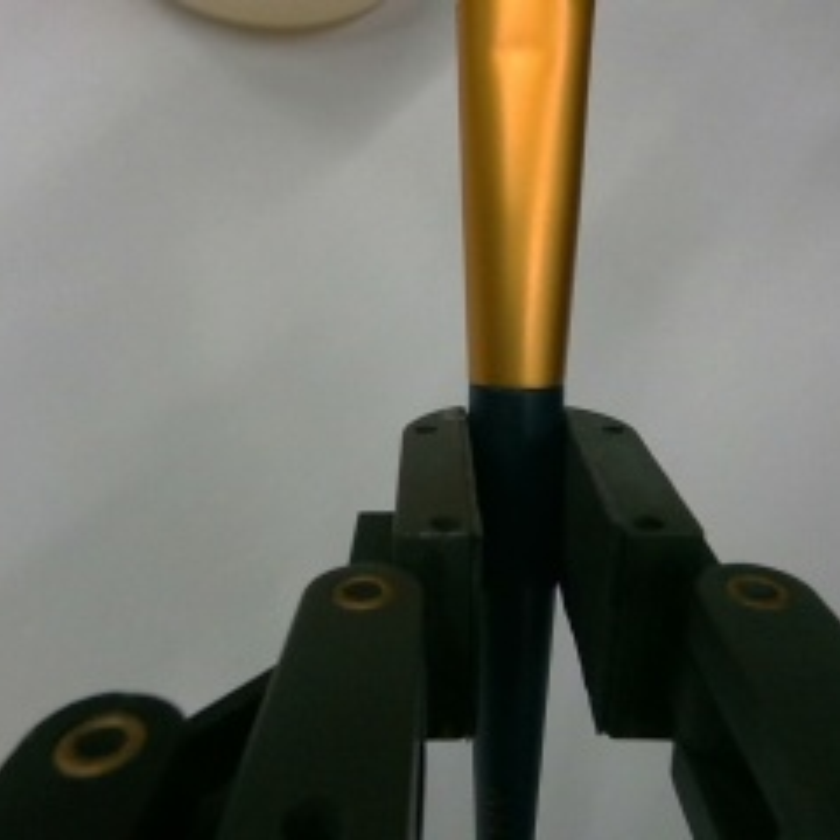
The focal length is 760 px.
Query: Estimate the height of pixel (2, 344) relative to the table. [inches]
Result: It's 0.0 inches up.
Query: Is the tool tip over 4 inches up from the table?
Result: No.
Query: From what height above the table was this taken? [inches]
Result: The camera is at 7.0 inches.
